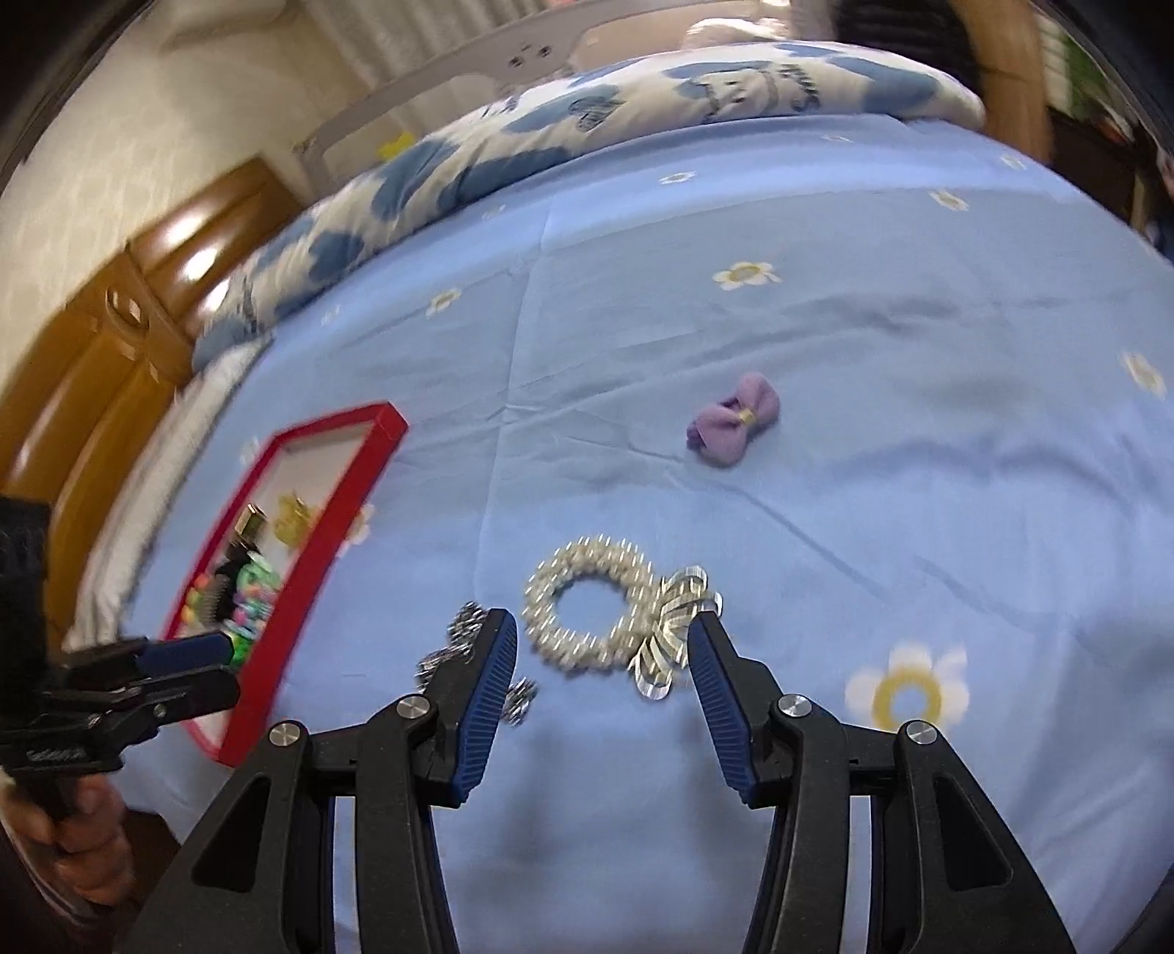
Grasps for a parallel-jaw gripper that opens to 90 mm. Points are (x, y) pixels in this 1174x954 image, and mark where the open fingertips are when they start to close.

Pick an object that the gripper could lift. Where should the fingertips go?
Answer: [[677, 473], [787, 379]]

